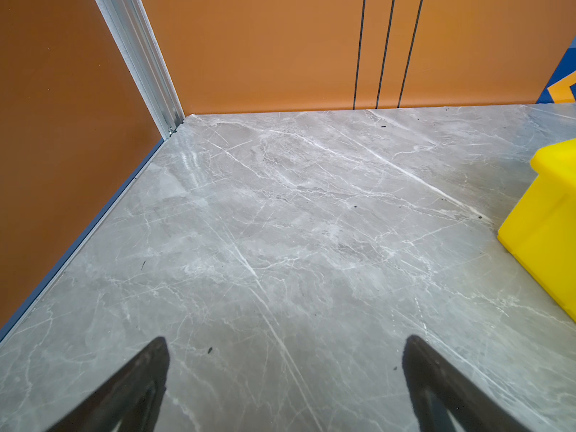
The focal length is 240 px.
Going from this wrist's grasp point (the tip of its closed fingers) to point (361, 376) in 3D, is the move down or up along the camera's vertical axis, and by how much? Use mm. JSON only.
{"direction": "down", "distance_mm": 46}

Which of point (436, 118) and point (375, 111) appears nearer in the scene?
point (436, 118)

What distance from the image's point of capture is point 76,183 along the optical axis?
288 mm

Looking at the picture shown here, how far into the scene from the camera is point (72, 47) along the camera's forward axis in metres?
0.286

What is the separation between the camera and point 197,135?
0.398m

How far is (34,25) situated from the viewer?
0.812 feet

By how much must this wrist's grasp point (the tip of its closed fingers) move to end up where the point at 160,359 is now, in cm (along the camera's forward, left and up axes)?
(-0.8, 4.5, 0.2)

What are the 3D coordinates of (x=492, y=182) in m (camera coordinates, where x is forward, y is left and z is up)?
(0.256, -0.218, 0.034)

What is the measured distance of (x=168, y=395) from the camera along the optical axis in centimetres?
16.0

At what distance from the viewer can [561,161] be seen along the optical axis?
0.511 feet

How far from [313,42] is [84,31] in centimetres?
30.2

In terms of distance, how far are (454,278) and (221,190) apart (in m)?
0.247

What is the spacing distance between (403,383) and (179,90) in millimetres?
494

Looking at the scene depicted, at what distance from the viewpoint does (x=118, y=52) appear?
34.7 centimetres

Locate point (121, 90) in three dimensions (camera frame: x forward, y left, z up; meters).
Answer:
(0.351, 0.242, 0.170)

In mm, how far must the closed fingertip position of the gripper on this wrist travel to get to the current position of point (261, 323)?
96

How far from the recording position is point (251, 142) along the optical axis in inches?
14.26

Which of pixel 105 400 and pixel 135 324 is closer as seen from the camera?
pixel 105 400

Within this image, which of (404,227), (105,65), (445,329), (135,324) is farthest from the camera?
(105,65)

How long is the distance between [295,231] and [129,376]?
17.8 cm

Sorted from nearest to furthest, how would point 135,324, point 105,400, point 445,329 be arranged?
point 105,400, point 445,329, point 135,324

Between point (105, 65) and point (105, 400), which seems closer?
point (105, 400)

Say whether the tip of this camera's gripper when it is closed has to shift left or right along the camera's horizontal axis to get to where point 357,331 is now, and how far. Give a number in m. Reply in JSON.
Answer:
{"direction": "right", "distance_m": 0.049}

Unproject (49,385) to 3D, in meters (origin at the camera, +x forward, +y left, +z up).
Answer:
(0.172, 0.167, -0.110)

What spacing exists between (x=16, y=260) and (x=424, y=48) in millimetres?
551

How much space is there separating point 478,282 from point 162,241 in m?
0.284

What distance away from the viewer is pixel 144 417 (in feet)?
0.262
